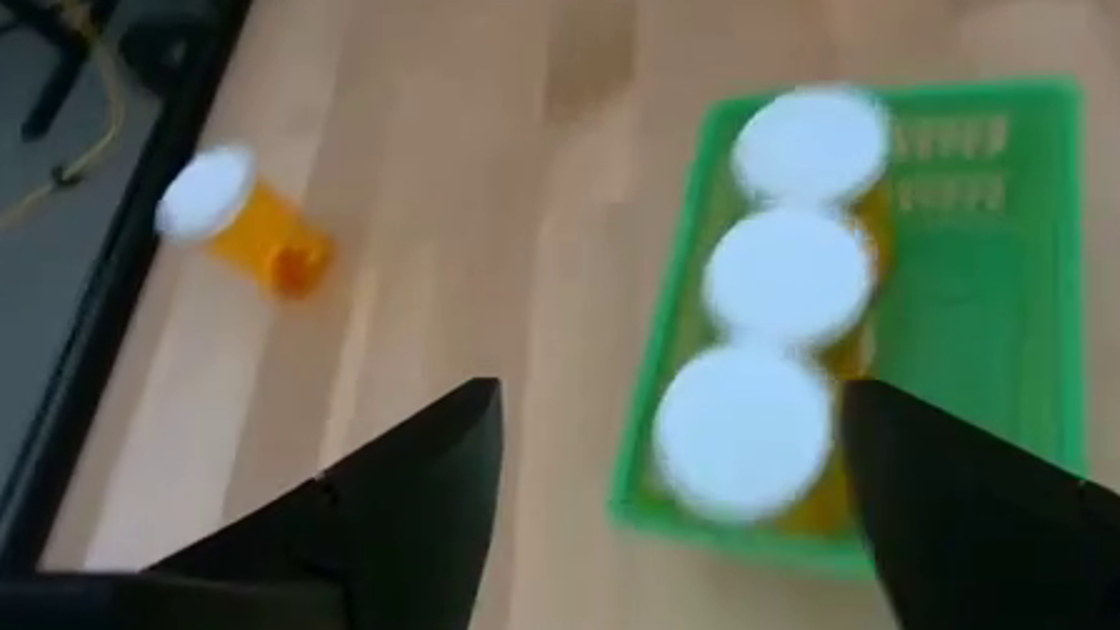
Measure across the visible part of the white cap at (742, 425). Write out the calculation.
True span ≈ 4.5 cm
Endpoints: (742, 346), (742, 521)
Span in pixels = 521 - 346 = 175 px
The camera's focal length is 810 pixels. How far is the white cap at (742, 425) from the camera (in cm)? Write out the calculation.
Depth = focal length * true span / span in pixels = 810 * 4.5 / 175 = 20.8 cm
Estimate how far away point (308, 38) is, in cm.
51.9
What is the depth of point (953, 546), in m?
0.077
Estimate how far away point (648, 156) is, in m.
0.356
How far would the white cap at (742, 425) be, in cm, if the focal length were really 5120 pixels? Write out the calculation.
Depth = focal length * true span / span in pixels = 5120 * 4.5 / 175 = 131.7 cm
